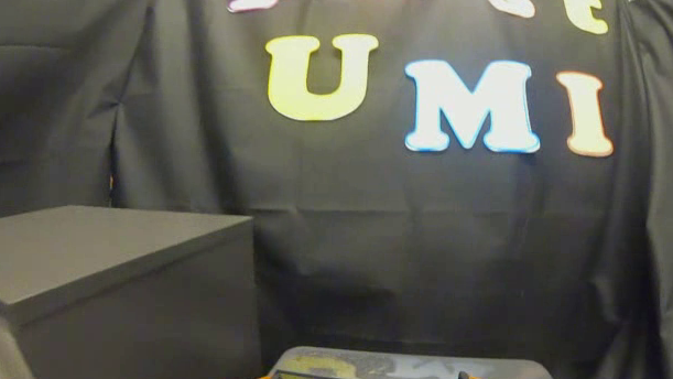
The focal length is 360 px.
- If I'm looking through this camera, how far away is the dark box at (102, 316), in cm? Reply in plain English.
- The distance from the camera to the dark box at (102, 316) is 19.7 centimeters.
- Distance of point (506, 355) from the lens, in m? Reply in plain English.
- The z-distance from the camera to point (506, 355) is 0.857 meters.
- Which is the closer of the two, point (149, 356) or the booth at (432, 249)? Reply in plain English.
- In the comparison between point (149, 356) and the booth at (432, 249), the closer to the camera is point (149, 356).
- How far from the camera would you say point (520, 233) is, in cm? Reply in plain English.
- Point (520, 233) sits 88.1 centimeters from the camera.
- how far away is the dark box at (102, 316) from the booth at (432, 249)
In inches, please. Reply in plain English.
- The actual distance between the booth at (432, 249) and the dark box at (102, 316) is close to 32.6 inches.
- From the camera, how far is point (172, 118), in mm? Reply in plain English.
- Along the camera's viewing axis, point (172, 118) is 1003 millimeters out.
